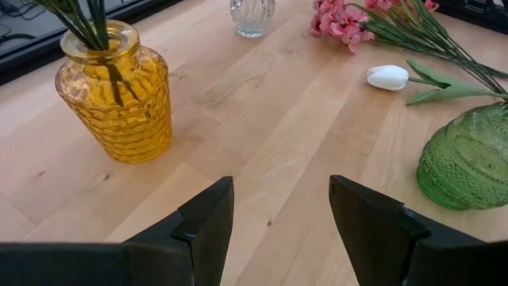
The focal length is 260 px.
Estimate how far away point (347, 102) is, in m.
0.301
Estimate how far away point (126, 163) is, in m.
0.220
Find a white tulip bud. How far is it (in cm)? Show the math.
Position in the image: (386, 76)
Edge pixels: (367, 78), (408, 78)
Size in pixels = 408 - 367 = 41 px
Real size: about 4.7 cm
Depth = focal length * real size / size in pixels = 260 * 4.7 / 41 = 29.8 cm
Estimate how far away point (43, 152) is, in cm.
21.7
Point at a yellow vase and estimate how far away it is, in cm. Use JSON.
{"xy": [112, 82], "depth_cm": 16.1}
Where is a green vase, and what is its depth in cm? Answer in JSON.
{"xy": [463, 167], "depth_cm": 19.2}
